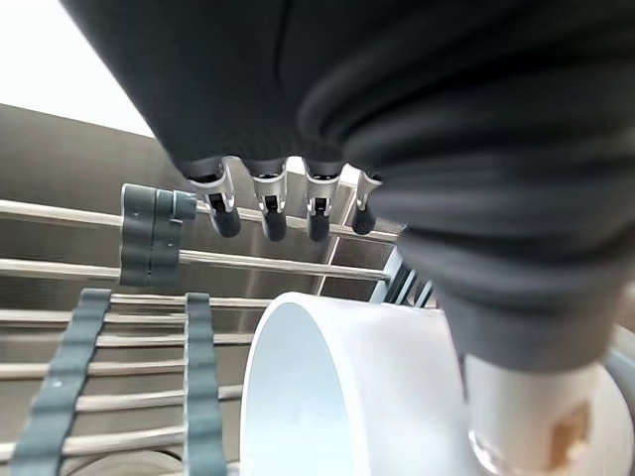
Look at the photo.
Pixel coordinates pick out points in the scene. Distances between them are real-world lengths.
Work out how far the point at column 409, row 121 is from the point at column 433, row 417.
Answer: About 0.060 meters.
Camera distance of the point at column 409, row 121?
Answer: 0.052 meters from the camera.
The point at column 564, row 443 and the point at column 67, row 431: distance?
Answer: That's roughly 0.152 meters.
what depth is the point at column 535, row 194 at
Answer: The camera is 0.045 meters from the point at column 535, row 194.
From this vantage point, how far off is the point at column 433, row 417?
Answer: It's about 0.068 meters away.
